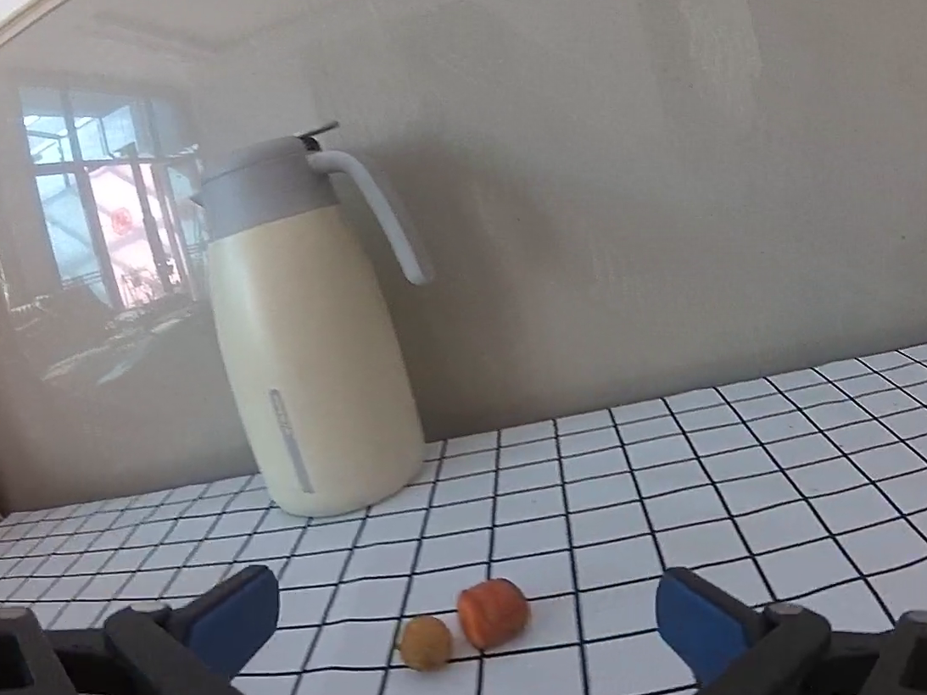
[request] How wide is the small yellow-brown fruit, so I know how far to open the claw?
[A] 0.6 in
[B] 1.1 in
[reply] B
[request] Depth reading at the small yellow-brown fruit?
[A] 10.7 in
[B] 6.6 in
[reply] A
